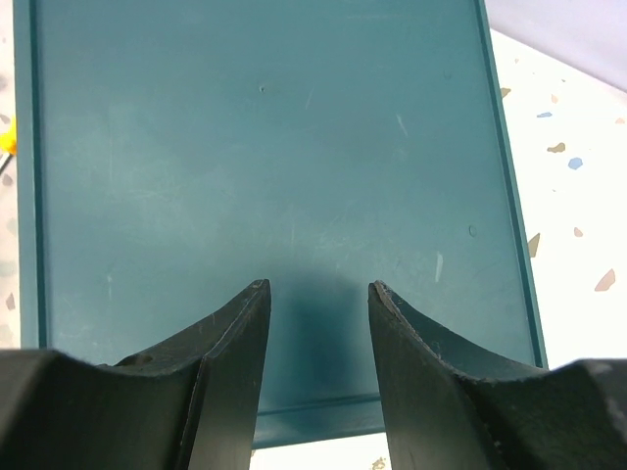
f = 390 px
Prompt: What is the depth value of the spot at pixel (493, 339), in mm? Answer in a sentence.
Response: From where the picture was taken, the spot at pixel (493, 339) is about 175 mm away.

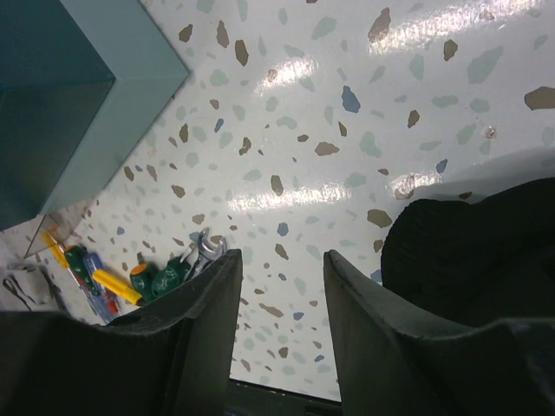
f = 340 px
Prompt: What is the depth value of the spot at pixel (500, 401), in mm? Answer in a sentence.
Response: From where the picture was taken, the spot at pixel (500, 401) is about 34 mm away.

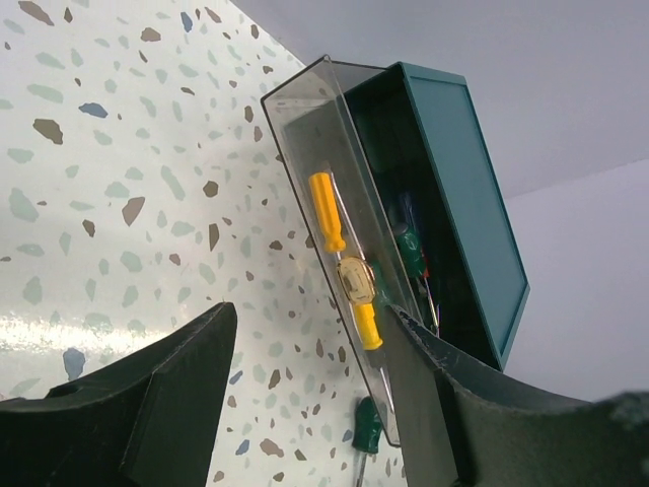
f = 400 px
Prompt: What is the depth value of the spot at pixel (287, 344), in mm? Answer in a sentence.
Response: From where the picture was taken, the spot at pixel (287, 344) is about 399 mm away.

